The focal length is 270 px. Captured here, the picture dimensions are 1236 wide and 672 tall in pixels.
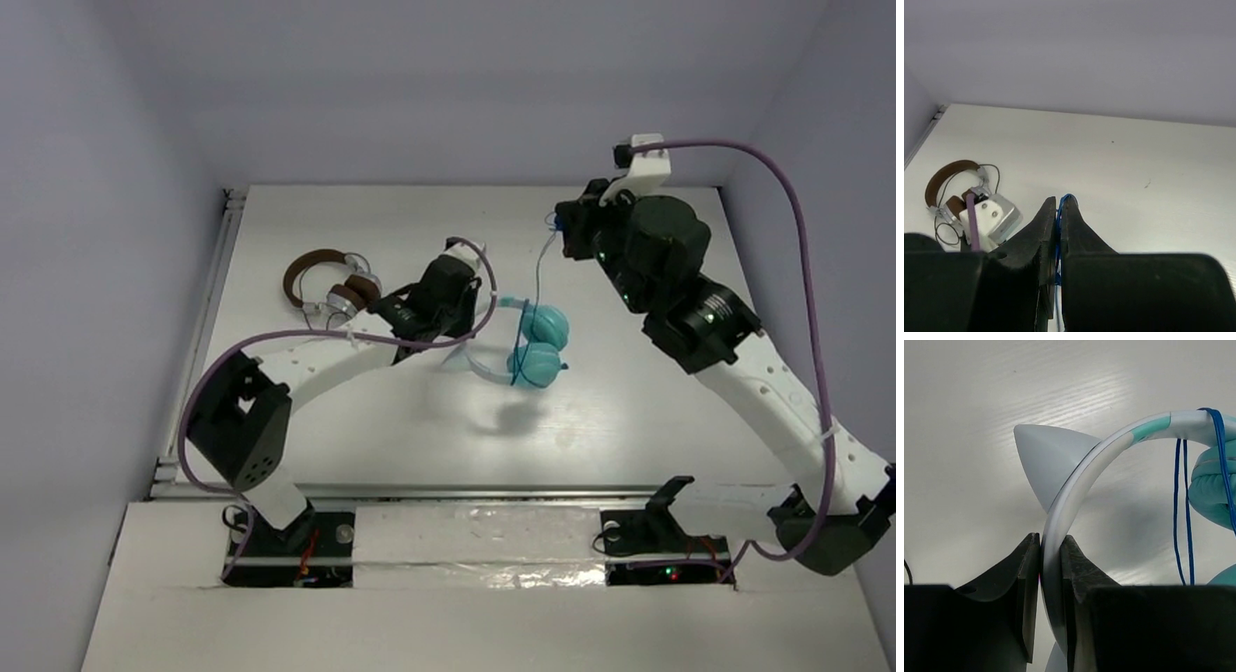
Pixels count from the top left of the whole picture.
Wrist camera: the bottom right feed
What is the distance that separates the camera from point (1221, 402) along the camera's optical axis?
29.3cm

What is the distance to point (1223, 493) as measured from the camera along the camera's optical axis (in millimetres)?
148

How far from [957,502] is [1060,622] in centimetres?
17.3

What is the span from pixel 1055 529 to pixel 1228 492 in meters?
0.09

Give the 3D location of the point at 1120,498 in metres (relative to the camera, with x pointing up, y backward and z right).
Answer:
(0.008, -0.275, 0.050)

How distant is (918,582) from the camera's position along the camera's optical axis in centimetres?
24.1

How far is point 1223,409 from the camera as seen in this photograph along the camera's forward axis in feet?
0.96

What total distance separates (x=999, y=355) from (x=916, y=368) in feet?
0.24

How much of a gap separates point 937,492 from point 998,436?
2.99 inches

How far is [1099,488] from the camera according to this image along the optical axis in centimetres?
27.1

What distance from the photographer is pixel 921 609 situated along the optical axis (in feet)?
0.10

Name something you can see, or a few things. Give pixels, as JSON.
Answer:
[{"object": "thin blue cable", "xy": [1187, 513]}]

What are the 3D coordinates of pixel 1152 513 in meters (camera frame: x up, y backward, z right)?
(-0.008, -0.282, 0.085)

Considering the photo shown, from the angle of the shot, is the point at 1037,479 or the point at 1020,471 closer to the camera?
the point at 1037,479

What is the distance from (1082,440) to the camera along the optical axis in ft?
0.48

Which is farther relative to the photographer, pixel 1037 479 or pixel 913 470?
pixel 913 470

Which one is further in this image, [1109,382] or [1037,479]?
[1109,382]

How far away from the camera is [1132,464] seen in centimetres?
27.6
